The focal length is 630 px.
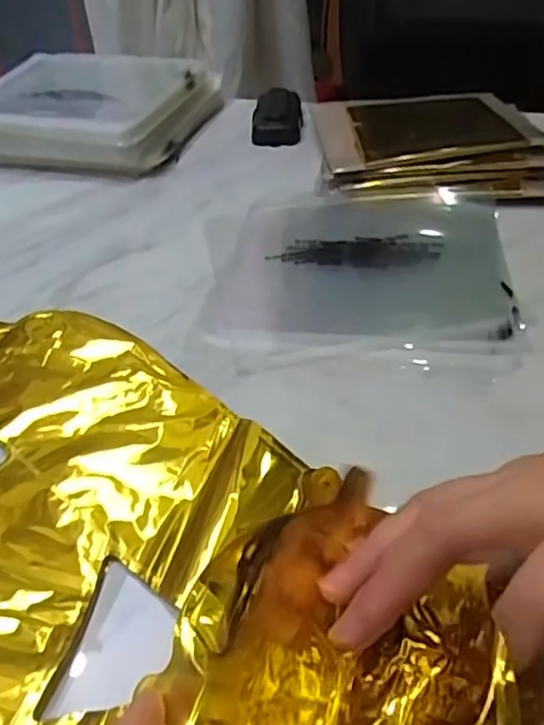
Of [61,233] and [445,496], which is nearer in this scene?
[445,496]

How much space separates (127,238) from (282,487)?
11.88 inches

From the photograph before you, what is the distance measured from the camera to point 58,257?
512 millimetres

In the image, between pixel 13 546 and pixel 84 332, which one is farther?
pixel 84 332

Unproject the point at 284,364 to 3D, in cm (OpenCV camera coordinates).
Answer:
(0.8, 0.1, 40.2)

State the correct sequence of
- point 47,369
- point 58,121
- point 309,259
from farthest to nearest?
point 58,121, point 309,259, point 47,369

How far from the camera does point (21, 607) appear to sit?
0.287 m

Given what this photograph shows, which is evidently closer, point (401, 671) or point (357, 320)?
point (401, 671)

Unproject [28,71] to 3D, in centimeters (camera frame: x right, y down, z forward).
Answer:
(-27.8, -33.1, 70.3)

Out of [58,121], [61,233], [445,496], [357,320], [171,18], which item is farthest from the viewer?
[171,18]

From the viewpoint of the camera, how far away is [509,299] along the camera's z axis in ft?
1.450

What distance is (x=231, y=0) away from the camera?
0.877 m

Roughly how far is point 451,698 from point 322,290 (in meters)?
0.294

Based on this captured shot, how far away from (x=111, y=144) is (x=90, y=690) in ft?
1.577

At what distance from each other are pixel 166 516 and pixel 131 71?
660 mm

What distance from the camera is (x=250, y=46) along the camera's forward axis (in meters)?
0.921

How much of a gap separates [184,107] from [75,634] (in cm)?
57.0

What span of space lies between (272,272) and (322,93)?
74.1 cm

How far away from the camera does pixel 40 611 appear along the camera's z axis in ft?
0.933

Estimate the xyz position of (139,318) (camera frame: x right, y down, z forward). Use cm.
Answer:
(-9.5, -3.2, 44.9)

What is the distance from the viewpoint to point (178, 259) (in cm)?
50.6

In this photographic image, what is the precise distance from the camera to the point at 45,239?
0.535 metres

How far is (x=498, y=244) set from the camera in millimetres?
498
